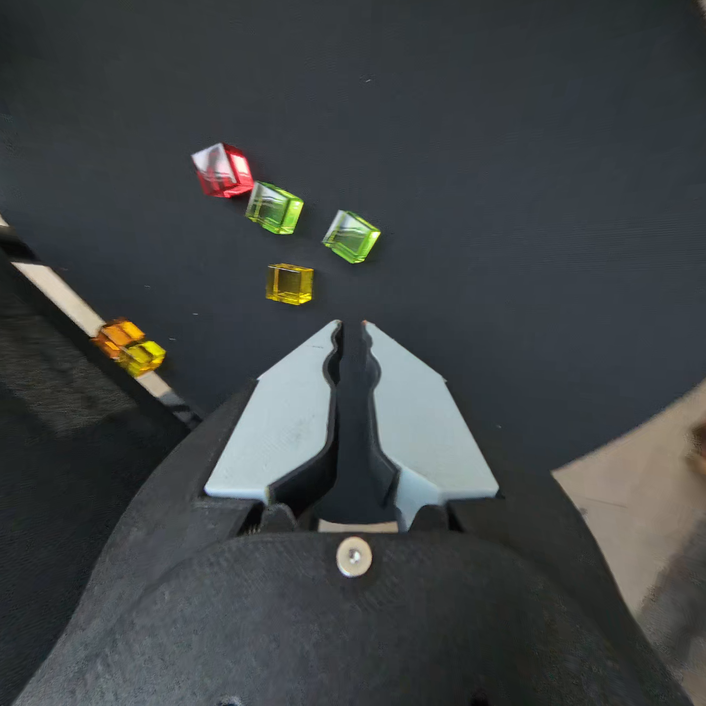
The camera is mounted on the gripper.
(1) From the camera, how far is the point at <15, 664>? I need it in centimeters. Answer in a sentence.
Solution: Along the camera's viewing axis, the point at <15, 664> is 14 cm out.
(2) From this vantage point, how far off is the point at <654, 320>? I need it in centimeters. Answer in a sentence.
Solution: The point at <654, 320> lies at roughly 18 cm from the camera.
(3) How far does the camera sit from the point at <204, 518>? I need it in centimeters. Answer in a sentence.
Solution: In this image, the depth of the point at <204, 518> is roughly 6 cm.
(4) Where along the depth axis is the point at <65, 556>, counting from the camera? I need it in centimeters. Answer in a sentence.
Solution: In camera coordinates, the point at <65, 556> has a depth of 17 cm.
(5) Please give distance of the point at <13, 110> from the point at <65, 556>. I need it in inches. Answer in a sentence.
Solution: The point at <13, 110> and the point at <65, 556> are 12 in apart.
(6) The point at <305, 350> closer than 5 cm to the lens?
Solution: No.
